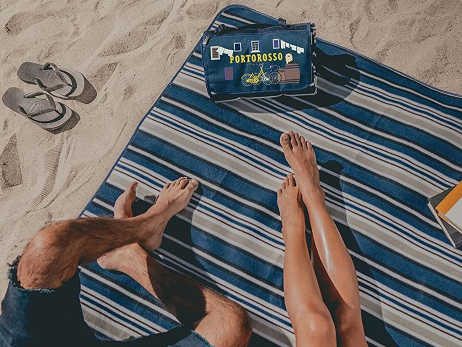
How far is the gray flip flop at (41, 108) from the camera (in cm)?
248.6
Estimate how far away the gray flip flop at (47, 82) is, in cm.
251.8
